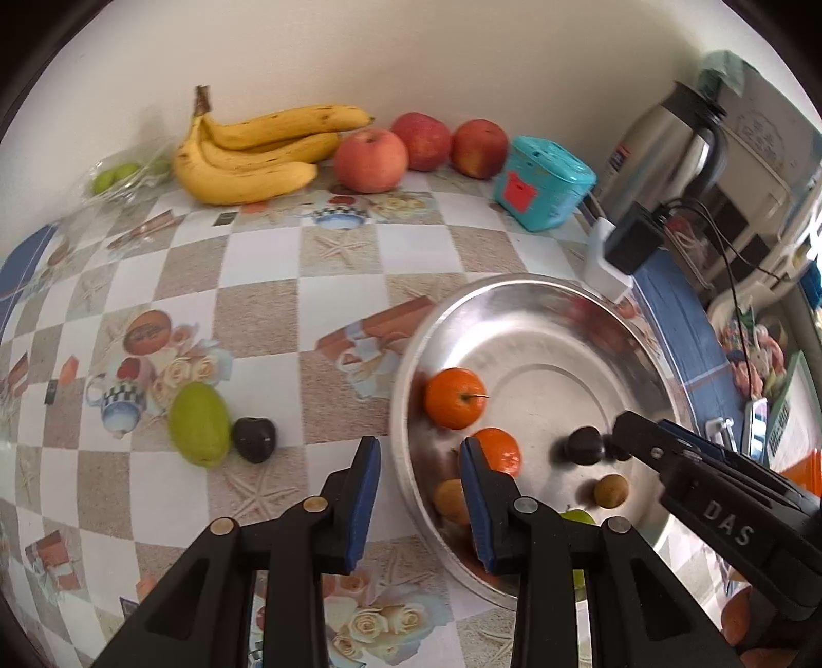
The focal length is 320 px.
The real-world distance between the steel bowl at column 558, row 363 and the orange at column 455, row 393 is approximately 11.1 cm.
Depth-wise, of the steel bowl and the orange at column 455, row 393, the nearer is the orange.
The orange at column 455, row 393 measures 3.7 cm across.
